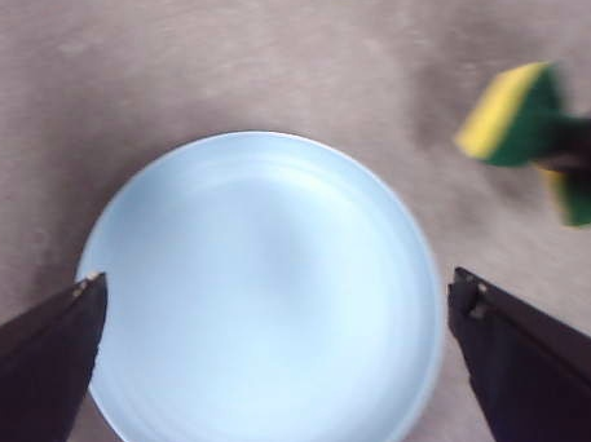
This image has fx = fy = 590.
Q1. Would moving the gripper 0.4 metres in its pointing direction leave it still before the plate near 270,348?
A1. no

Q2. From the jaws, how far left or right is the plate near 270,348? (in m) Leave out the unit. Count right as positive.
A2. -0.005

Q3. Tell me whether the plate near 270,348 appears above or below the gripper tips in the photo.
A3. below

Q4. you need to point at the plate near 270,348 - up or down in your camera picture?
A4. down

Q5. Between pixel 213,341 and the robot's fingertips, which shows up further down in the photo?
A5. pixel 213,341

